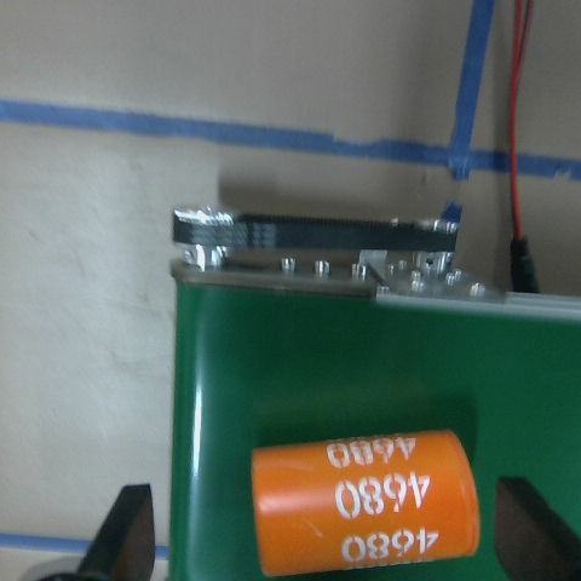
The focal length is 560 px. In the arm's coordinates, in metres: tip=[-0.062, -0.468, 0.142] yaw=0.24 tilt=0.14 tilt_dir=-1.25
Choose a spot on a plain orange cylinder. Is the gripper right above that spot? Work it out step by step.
Plain orange cylinder: pixel (375, 501)
Spot straight below the gripper: (302, 381)
Gap right in the picture ≈ 0.026 m
Gap up in the picture ≈ -0.035 m
Picture right, in the arm's axes = (cos(yaw), sin(yaw)) = (cos(0.24), sin(0.24)) = (0.971, 0.238)
Picture up, in the arm's axes = (-sin(yaw), cos(yaw)) = (-0.238, 0.971)
Move = gap right * picture right + gap up * picture up = 0.026 * (0.971, 0.238) + (-0.035) * (-0.238, 0.971) = (0.034, -0.028) m
New position = tip + move = (-0.062, -0.468) + (0.034, -0.028) = (-0.028, -0.496) m
Distance to move = sqrt(0.034^2 + (-0.028)^2) = 0.044 m
Lined up (within 0.02 m)? 0.044 >= 0.02, so no
